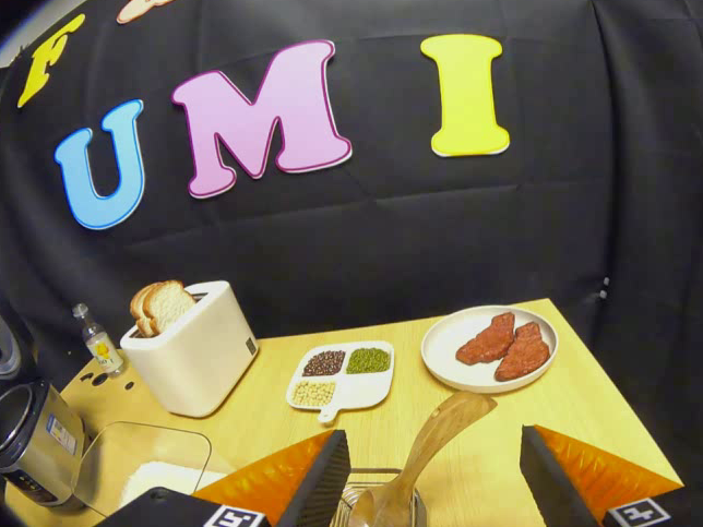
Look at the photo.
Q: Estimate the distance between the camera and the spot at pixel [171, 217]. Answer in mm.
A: The spot at pixel [171, 217] sits about 707mm away.
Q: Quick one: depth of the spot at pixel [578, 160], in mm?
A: It's roughly 625mm from the lens.
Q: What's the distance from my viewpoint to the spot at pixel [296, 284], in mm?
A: The camera is 750mm from the spot at pixel [296, 284].
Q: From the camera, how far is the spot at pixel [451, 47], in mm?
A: 558mm.
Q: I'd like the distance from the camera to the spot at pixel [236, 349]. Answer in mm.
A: 573mm from the camera.
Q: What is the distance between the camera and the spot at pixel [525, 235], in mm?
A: The camera is 693mm from the spot at pixel [525, 235].
